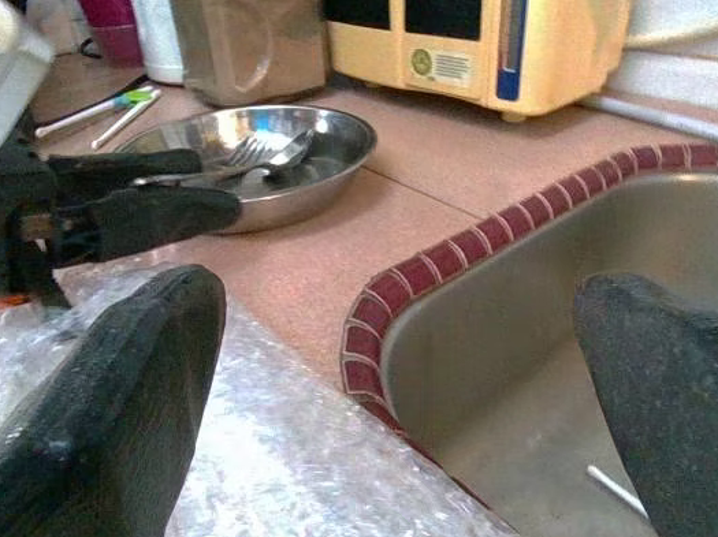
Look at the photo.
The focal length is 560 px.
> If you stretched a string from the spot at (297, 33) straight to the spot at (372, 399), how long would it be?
about 35.5 cm
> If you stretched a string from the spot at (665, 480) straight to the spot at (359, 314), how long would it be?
about 17.3 cm
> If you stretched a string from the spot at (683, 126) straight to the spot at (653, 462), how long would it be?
about 37.7 cm
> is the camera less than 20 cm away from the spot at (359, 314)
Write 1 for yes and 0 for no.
0
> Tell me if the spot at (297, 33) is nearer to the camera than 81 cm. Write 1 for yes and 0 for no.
1
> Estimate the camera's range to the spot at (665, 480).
about 7.5 cm
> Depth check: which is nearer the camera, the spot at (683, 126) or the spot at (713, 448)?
the spot at (713, 448)
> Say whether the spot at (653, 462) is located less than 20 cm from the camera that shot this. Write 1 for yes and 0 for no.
1
